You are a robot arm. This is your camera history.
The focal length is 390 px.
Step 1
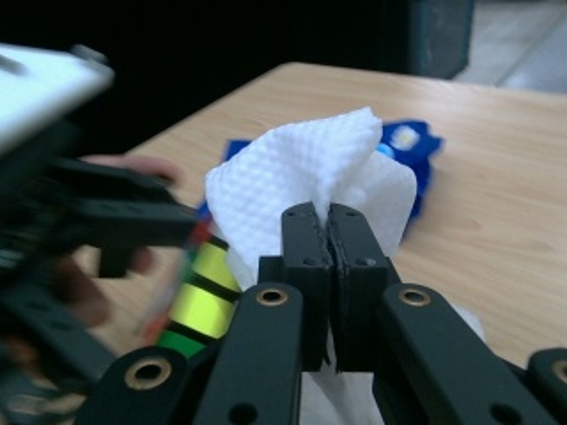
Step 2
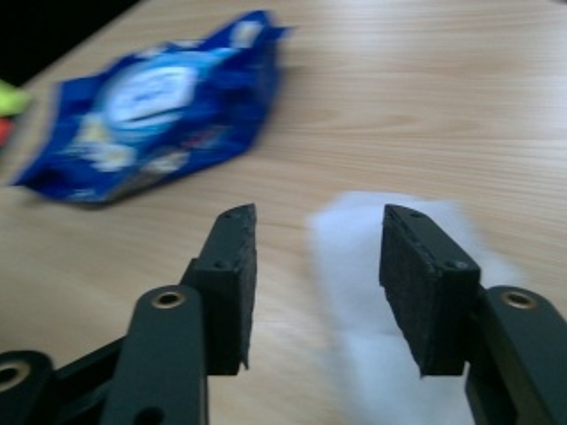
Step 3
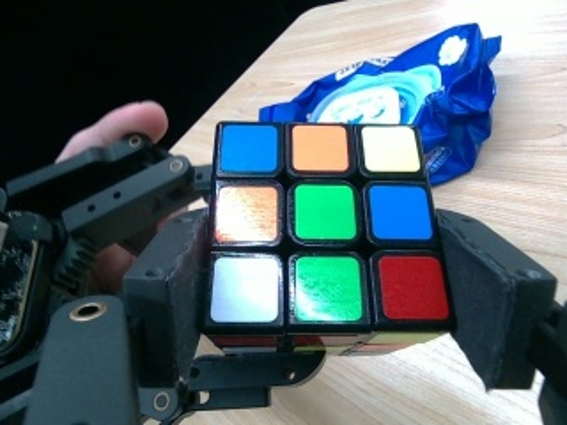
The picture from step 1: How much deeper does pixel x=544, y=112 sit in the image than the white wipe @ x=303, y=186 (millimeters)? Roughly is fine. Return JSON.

{"estimate_mm": 294}

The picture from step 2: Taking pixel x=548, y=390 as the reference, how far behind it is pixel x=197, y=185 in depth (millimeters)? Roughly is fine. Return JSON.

{"estimate_mm": 202}

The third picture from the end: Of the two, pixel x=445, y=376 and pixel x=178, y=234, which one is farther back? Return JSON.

{"estimate": "pixel x=178, y=234"}

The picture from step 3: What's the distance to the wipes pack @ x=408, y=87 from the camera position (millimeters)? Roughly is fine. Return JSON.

{"estimate_mm": 293}

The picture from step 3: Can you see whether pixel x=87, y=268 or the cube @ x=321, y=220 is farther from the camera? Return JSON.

{"estimate": "pixel x=87, y=268"}

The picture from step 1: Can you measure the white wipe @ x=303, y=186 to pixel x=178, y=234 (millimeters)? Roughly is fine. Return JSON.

{"estimate_mm": 90}

